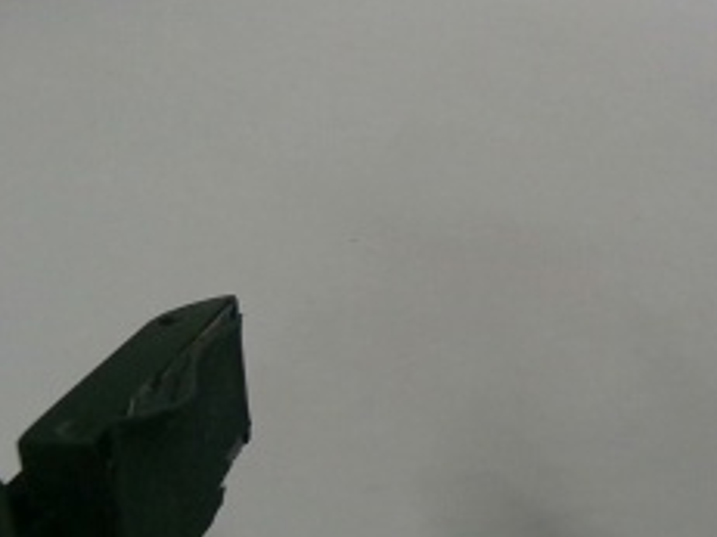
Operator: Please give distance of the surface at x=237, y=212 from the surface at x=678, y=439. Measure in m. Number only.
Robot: 0.126
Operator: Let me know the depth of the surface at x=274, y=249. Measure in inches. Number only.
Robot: 7.2
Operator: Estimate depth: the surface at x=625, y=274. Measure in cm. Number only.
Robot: 16.9
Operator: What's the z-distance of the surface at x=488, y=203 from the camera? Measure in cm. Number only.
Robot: 18.7
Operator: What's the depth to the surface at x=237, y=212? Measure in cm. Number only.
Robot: 19.1
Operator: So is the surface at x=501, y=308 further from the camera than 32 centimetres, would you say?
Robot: No
